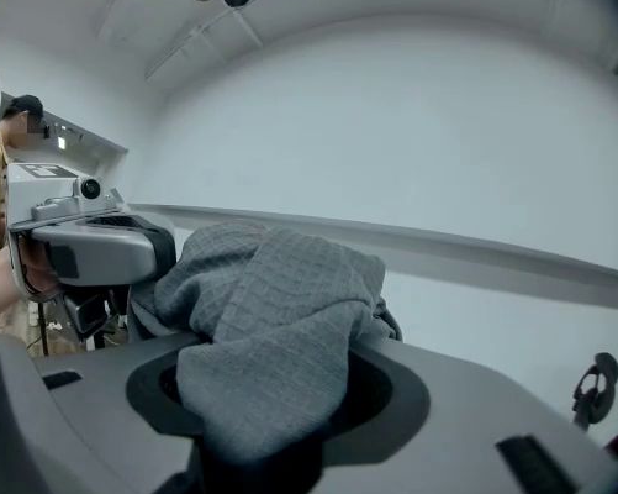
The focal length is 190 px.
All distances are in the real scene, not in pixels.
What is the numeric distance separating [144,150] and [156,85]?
3.090ft

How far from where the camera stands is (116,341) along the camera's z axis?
1.17 meters

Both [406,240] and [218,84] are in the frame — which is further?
[218,84]

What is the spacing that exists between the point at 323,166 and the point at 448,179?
474 millimetres

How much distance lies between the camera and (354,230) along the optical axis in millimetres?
816

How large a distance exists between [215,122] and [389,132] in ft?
3.80

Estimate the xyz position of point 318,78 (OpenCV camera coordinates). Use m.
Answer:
(0.088, -0.925, 0.817)

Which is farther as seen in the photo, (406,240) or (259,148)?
(259,148)

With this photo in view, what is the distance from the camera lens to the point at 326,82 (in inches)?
31.43

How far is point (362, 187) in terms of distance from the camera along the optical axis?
67.5 centimetres

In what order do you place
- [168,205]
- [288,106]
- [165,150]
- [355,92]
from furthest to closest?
[165,150], [168,205], [288,106], [355,92]

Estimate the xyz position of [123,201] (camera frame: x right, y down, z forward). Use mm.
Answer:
(-2138, -519, 1500)

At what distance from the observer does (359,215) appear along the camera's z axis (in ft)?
2.18

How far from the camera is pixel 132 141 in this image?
55.72 inches

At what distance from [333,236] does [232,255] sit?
0.78 m

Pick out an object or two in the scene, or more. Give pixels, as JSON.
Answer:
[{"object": "waffle-knit fabric", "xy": [270, 324]}]

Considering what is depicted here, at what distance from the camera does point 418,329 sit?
67.0 cm

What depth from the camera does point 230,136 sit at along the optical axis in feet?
3.23
